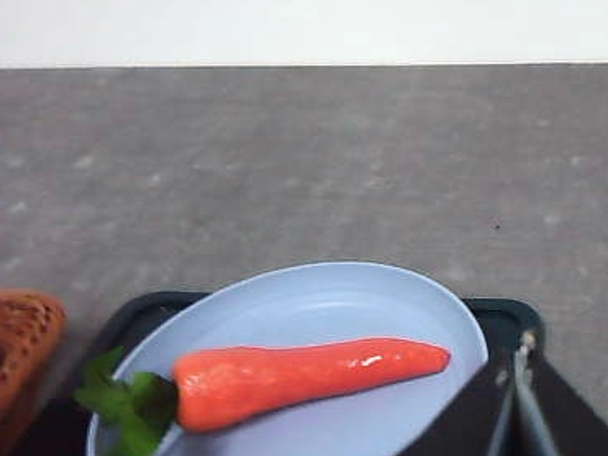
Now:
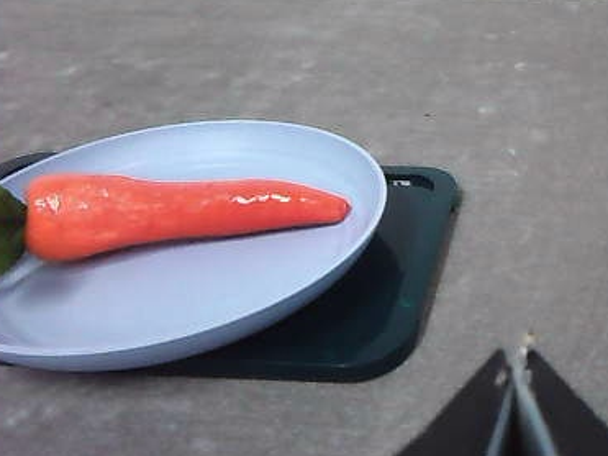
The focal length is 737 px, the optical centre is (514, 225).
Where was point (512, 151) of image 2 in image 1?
[582, 272]
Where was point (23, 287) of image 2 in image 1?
[175, 455]
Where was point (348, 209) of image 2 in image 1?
[448, 357]
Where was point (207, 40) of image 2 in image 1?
[277, 136]
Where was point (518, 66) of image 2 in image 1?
[574, 161]
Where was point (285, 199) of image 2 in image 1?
[395, 357]
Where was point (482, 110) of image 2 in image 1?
[548, 220]
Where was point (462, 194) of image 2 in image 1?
[544, 326]
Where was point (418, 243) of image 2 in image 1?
hidden
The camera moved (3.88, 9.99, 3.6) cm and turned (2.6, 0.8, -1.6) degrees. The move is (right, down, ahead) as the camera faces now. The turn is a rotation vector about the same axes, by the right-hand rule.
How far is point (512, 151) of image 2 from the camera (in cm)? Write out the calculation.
Match in image 1: (582, 272)
Lens distortion: small
Corrected for the turn = (582, 272) rotated by (-2.6, -0.8, 1.6) degrees = (570, 307)
Shift in y = 307 - 151 = 156 px
Pixels from centre = 307 - 225 = 82 px
Depth = (focal length · move down - pixels from centre · move ahead) / shift = (737 · 9.99 - 82 · 3.6) / 156 = (7362.63 - 295.2) / 156 = 7067.43 / 156 = 45.3 cm
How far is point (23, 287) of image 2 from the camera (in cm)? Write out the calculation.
Match in image 1: (175, 455)
Lens distortion: small
Corrected for the turn = (175, 455) rotated by (-2.6, -0.8, 1.6) degrees = (150, 484)
Shift in y = 484 - 287 = 197 px
Pixels from centre = 484 - 225 = 259 px
Depth = (focal length · move down - pixels from centre · move ahead) / shift = (737 · 9.99 - 259 · 3.6) / 197 = (7362.63 - 932.4) / 197 = 6430.23 / 197 = 32.6 cm
